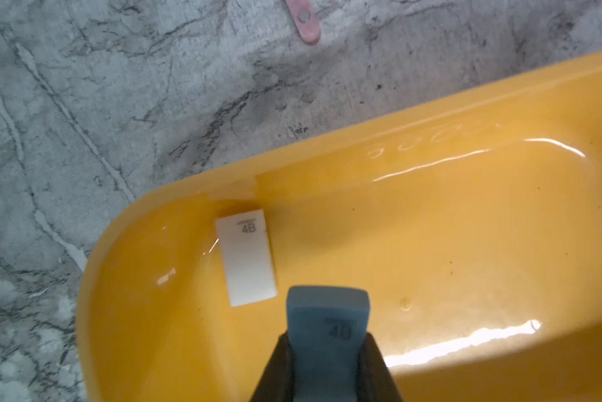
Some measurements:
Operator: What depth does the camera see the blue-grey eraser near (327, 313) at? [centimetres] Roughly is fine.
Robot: 8 centimetres.
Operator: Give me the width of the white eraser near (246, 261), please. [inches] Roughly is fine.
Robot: I'd say 1 inch.
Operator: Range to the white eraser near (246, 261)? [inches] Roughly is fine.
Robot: Approximately 6 inches.
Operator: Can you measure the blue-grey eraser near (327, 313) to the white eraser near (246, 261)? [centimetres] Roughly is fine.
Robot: Roughly 8 centimetres in a straight line.
